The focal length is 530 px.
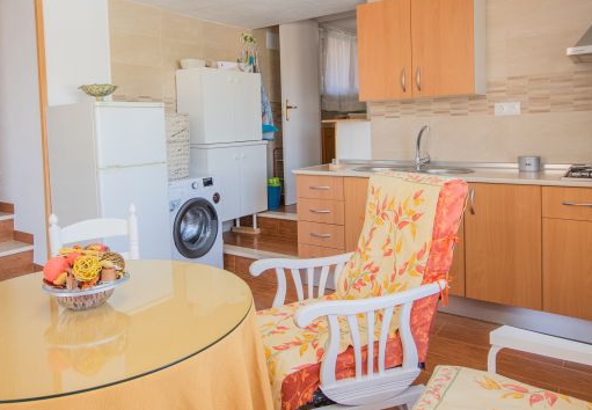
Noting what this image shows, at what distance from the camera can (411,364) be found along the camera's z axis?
197 centimetres

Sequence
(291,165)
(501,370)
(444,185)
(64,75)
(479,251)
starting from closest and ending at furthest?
(444,185), (501,370), (479,251), (64,75), (291,165)

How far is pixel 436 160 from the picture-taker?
4.16 meters

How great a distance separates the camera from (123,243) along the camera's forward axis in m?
3.77

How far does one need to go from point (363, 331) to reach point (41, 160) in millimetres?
3002

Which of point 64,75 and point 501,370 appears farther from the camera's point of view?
point 64,75

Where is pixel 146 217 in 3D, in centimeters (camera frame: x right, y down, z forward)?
(-112, 9, 392)

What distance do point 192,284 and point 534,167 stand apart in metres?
2.75

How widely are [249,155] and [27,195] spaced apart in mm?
2066

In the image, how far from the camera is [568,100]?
11.8ft

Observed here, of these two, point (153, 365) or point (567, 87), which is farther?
point (567, 87)

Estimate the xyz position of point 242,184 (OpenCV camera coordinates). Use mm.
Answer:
(-527, -200, 5192)

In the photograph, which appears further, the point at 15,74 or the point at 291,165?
the point at 291,165

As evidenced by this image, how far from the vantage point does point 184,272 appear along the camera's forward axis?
1.89 metres

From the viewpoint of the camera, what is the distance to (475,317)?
3.49 m

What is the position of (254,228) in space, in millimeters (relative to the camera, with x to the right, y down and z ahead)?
(-429, 242, 5407)

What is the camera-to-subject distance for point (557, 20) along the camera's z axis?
11.8ft

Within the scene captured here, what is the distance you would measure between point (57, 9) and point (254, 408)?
350 centimetres

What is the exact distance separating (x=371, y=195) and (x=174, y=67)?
3162 mm

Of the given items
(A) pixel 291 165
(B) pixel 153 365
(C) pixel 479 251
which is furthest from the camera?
(A) pixel 291 165

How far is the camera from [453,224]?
6.50ft

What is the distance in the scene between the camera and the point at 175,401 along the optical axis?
1.19 meters

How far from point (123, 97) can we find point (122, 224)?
7.82ft
